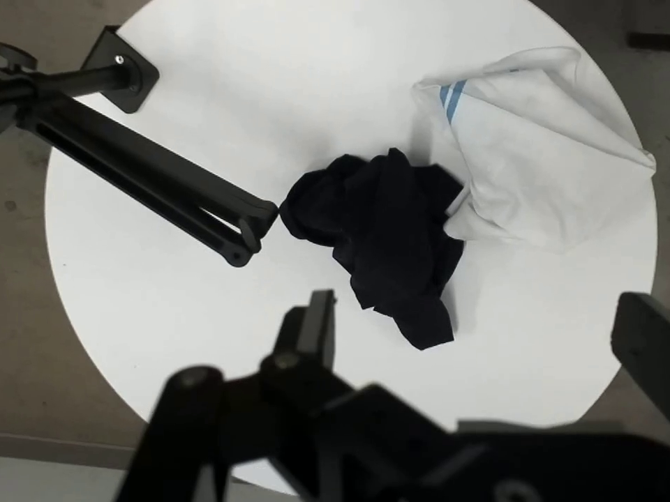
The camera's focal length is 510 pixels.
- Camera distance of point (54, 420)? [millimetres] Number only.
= 2140
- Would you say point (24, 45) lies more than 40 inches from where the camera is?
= yep
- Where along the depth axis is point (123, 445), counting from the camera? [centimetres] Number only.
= 214
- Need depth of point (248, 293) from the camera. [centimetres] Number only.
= 82
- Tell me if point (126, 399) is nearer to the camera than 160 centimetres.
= yep
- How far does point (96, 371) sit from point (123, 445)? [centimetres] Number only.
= 36
